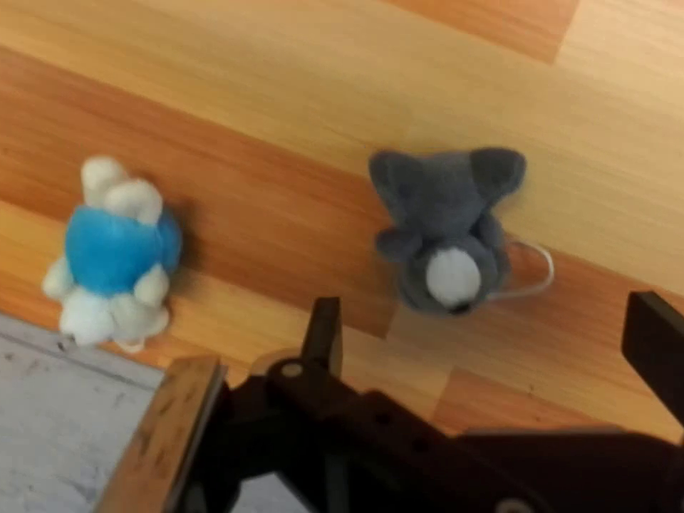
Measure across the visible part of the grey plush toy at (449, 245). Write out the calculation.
Actual span ~ 5.7 cm
Edge pixels: (447, 151), (451, 314)
Span in pixels = sqrt((451 - 447)**2 + (314 - 151)**2) = 163 px
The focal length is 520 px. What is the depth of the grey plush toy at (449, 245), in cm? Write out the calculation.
Distance from the camera = focal length * actual span / span in pixels = 520 * 5.7 / 163 = 18.2 cm
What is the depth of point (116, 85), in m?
0.20
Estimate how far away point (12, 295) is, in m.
0.23
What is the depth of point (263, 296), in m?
0.23
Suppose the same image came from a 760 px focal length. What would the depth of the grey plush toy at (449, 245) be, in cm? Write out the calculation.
Distance from the camera = focal length * actual span / span in pixels = 760 * 5.7 / 163 = 26.6 cm
